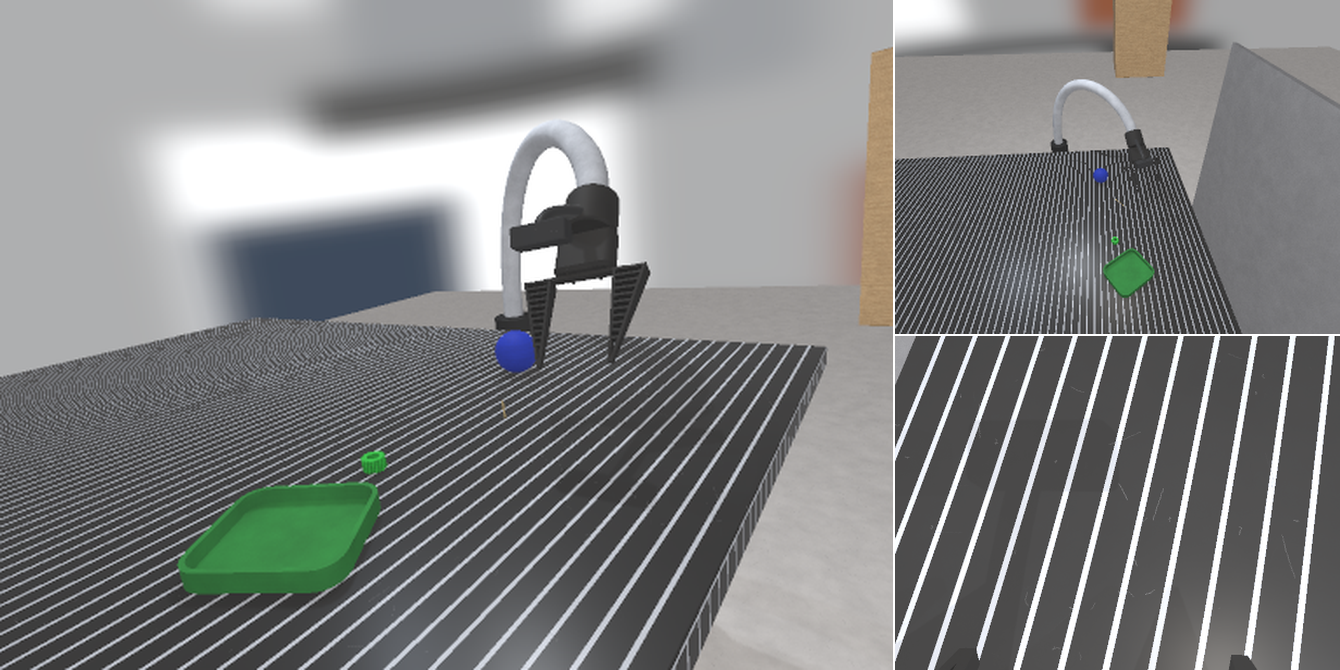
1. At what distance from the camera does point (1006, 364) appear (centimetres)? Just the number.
26.5
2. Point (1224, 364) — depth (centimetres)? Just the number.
24.1
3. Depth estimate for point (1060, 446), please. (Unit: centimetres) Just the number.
23.8
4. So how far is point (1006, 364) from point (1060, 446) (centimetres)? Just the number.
6.8
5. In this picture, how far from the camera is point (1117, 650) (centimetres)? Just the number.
19.4
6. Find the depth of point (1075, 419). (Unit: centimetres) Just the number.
24.3
